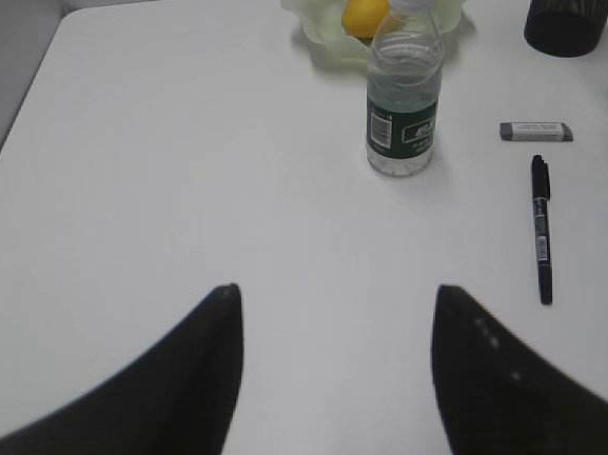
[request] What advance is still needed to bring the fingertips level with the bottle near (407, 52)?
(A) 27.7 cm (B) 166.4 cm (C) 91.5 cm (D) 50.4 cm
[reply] A
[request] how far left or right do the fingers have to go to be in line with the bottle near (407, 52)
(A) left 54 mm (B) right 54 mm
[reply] B
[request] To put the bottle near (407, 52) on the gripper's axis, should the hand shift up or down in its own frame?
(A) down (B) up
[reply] B
